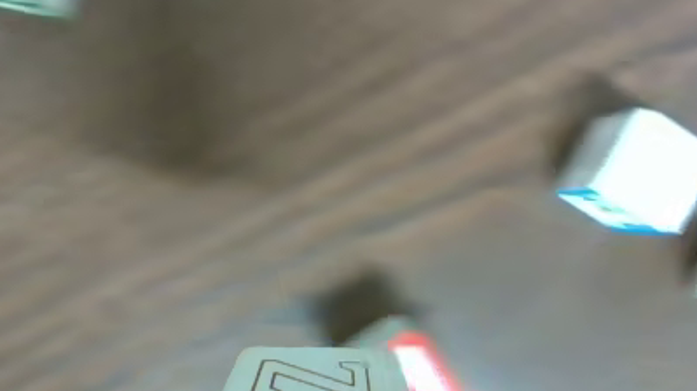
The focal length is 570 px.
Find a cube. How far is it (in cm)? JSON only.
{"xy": [643, 166], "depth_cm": 18.0}
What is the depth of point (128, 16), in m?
0.200
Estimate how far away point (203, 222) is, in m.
0.202
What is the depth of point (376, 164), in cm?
20.5
